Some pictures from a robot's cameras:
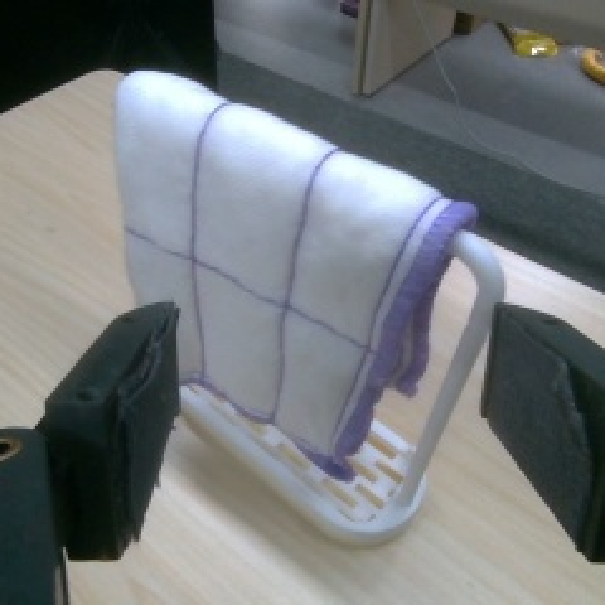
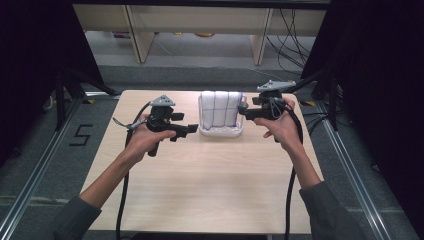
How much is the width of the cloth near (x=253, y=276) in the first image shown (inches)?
5.2 in
